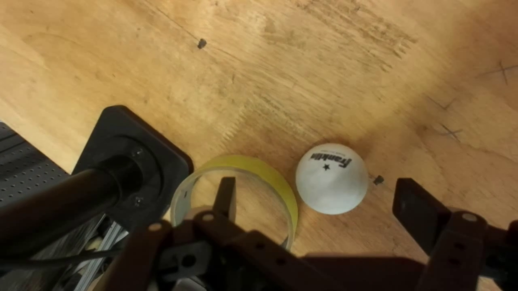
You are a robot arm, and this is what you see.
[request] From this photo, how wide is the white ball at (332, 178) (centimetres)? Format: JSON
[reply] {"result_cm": 3.8}
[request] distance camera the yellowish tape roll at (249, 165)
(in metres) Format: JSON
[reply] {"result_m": 0.186}
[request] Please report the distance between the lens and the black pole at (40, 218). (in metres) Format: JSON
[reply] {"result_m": 0.143}
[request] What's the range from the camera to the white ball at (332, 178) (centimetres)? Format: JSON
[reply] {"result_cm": 15.2}
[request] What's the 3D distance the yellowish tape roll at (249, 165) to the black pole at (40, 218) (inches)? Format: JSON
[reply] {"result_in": 4.3}
